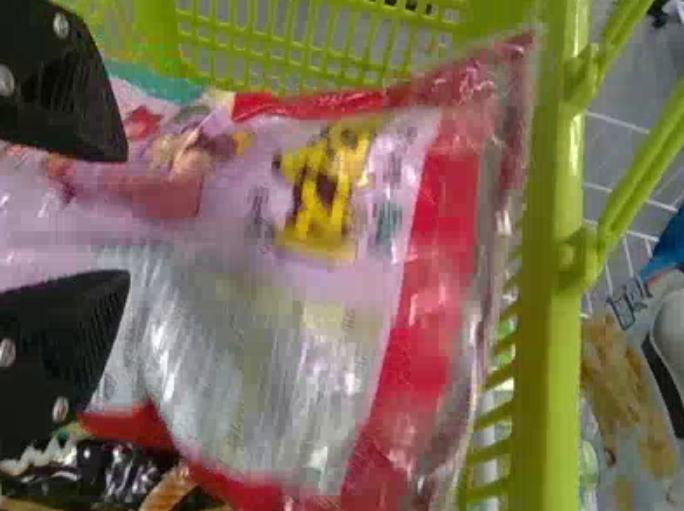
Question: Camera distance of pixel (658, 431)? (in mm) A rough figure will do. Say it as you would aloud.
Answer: four hundred thirty-six millimetres

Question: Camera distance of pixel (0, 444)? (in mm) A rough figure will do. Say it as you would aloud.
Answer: one hundred thirty-three millimetres

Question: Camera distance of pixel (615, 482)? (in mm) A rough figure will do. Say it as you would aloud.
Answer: four hundred seventy millimetres

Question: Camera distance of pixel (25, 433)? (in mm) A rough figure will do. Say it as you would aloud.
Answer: one hundred forty millimetres

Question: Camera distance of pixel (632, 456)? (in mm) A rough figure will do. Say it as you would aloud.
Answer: four hundred fifty-three millimetres

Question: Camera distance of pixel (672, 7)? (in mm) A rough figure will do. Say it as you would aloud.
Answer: two thousand one hundred ninety-four millimetres

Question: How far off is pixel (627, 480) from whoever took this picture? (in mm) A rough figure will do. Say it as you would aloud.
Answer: four hundred fifty-five millimetres

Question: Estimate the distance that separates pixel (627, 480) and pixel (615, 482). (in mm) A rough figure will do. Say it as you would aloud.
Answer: fifteen millimetres

